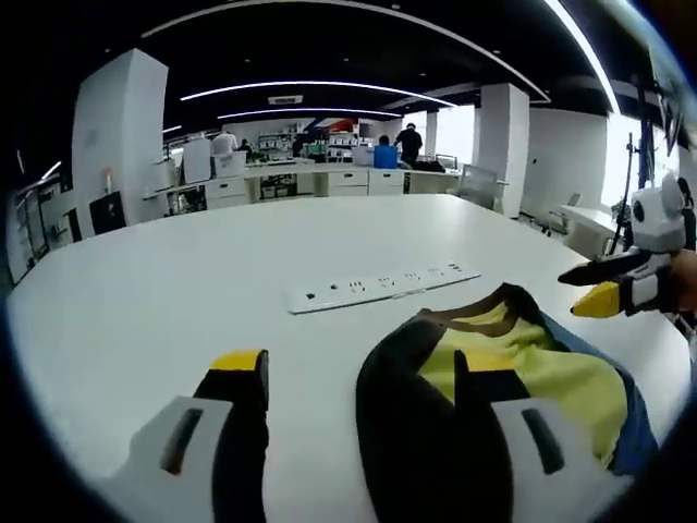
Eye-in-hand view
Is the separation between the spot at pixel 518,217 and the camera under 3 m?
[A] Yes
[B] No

B

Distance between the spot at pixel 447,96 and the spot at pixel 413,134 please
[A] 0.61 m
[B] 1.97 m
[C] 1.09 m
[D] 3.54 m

B

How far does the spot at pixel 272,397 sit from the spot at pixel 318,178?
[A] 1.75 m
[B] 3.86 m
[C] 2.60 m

C

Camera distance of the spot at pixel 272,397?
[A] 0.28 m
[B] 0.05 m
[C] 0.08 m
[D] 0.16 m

D

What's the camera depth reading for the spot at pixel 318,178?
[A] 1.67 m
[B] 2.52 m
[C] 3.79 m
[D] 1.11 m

B

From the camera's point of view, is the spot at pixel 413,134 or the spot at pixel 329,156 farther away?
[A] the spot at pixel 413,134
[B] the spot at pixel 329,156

B

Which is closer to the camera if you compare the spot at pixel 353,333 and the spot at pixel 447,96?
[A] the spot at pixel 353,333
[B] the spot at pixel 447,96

A

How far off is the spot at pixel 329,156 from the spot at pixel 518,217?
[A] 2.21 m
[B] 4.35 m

B

